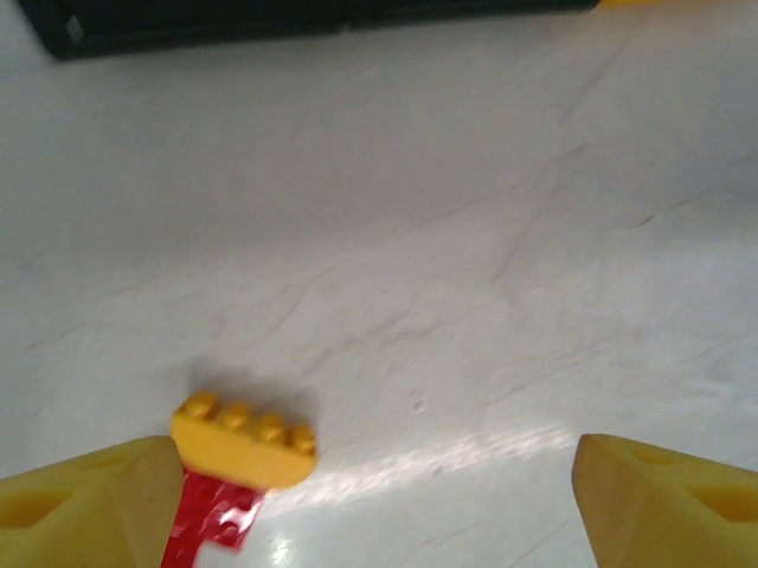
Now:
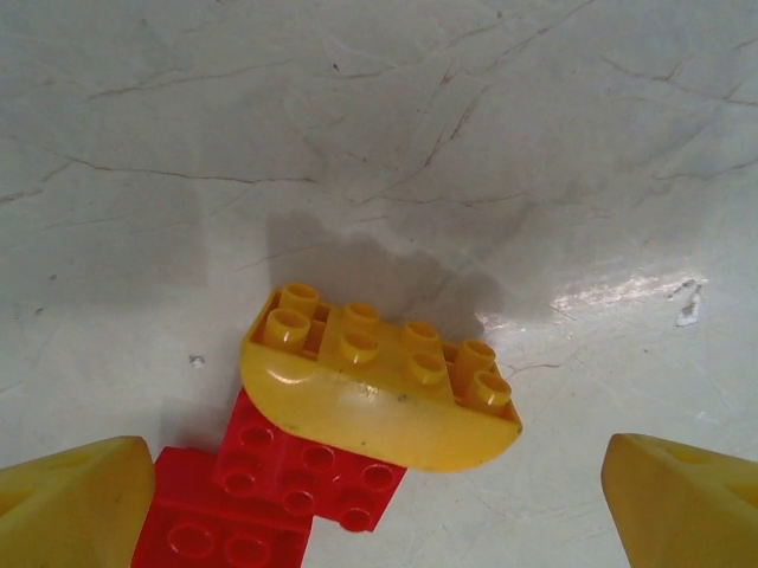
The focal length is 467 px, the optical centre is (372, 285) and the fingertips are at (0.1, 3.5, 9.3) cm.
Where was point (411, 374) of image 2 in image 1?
[261, 435]
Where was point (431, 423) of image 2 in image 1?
[271, 458]
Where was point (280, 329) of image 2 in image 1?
[193, 409]
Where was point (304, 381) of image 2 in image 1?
[205, 436]
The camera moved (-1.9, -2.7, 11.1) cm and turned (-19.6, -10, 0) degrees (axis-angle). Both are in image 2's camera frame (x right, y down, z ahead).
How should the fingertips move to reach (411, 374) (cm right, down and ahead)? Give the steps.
Same point in image 1: (261, 435)
Lens distortion: small
Corrected for the turn = (261, 435) rotated by (19.6, 10, 0) degrees = (348, 268)
Parallax in y = 268 - 374 = -106 px
Pixels from centre = 268 - 285 = -17 px
Depth = (focal length × move down - pixels from centre × move ahead) / parallax = (467 × (-2.7) - (-17) × 11.1) / (-106) = (-1260.9 - (-188.7)) / (-106) = -1072.2 / (-106) = 10.1 cm
Right of the camera = (x - centre x) × depth / focal length = (411 - 372) × 10.1 / 467 = 0.8 cm
Down from the camera = (y - centre y) × depth / focal length = (374 - 285) × 10.1 / 467 = 1.9 cm
From the fingertips = (right, down, depth) - fingertips = (0.8, 1.9, 10.1) - (0.1, 3.5, 9.3) = (0.7, -1.6, 0.8) cm
Between the fingers? maybe
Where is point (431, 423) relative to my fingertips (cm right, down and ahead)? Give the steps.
Same point in image 1: (271, 458)
Lens distortion: small
Corrected for the turn = (271, 458) rotated by (19.6, 10, 0) degrees = (358, 289)
Parallax in y = 289 - 423 = -134 px
Pixels from centre = 289 - 285 = 4 px
Depth = (focal length × move down - pixels from centre × move ahead) / parallax = (467 × (-2.7) - 4 × 11.1) / (-134) = (-1260.9 - 44.4) / (-134) = -1305.3 / (-134) = 9.7 cm
Right of the camera = (x - centre x) × depth / focal length = (431 - 372) × 9.7 / 467 = 1.2 cm
Down from the camera = (y - centre y) × depth / focal length = (423 - 285) × 9.7 / 467 = 2.9 cm
From the fingertips = (right, down, depth) - fingertips = (1.2, 2.9, 9.7) - (0.1, 3.5, 9.3) = (1.1, -0.6, 0.4) cm
Between the fingers? maybe
